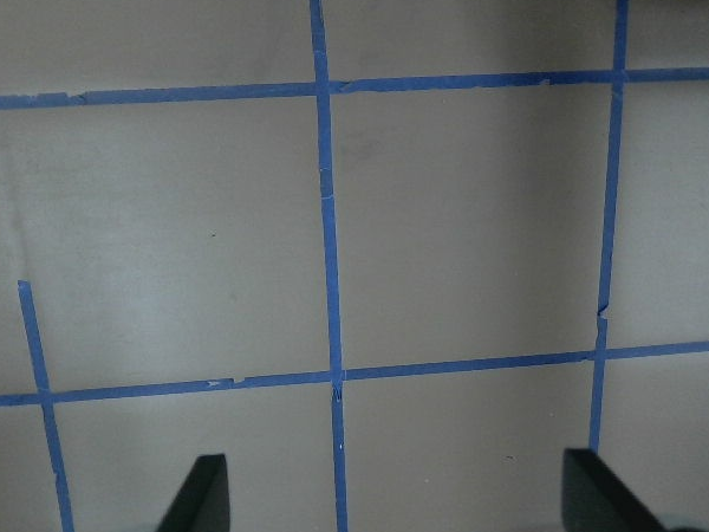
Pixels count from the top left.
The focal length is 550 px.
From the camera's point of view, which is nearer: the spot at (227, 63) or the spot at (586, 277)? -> the spot at (227, 63)
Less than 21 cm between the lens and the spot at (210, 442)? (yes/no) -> no
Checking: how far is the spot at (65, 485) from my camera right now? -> 47.7 cm
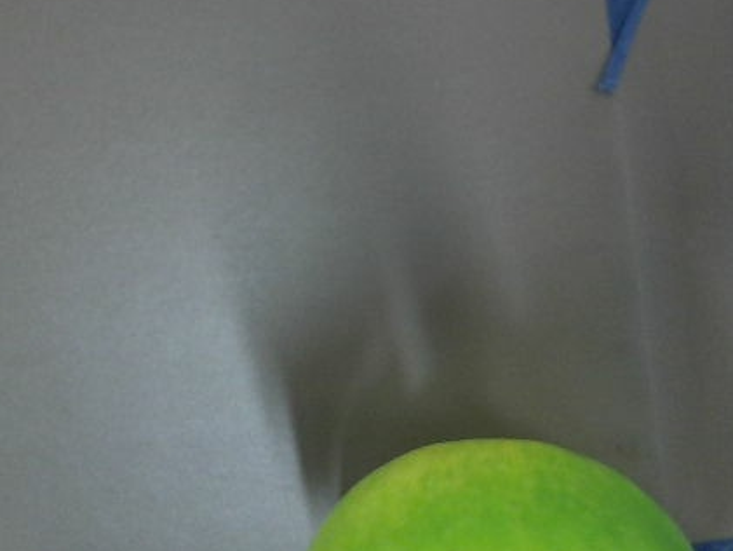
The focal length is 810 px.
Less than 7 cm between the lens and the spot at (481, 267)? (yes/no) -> no
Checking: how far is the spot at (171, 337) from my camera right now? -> 16.4 cm
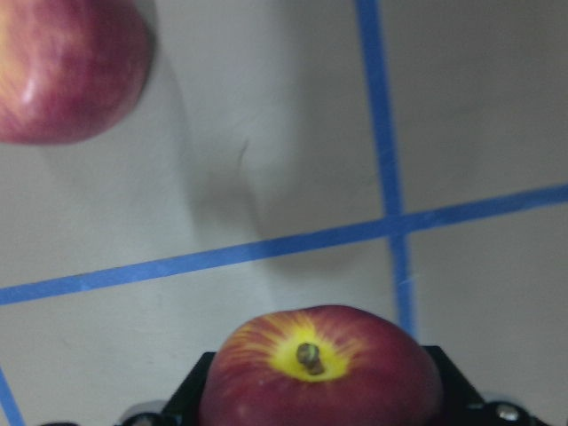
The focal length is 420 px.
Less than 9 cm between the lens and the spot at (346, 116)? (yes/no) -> no
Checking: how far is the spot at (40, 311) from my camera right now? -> 25.7 cm
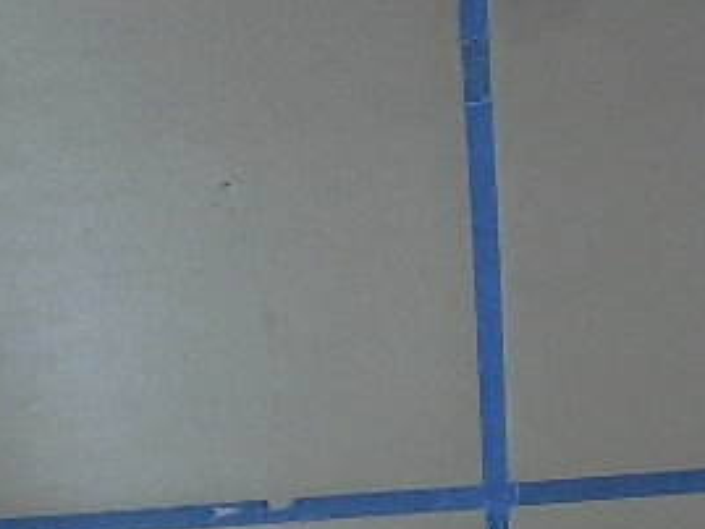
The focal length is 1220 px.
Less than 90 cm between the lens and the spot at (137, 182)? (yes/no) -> yes
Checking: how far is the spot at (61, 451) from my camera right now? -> 47.8 cm
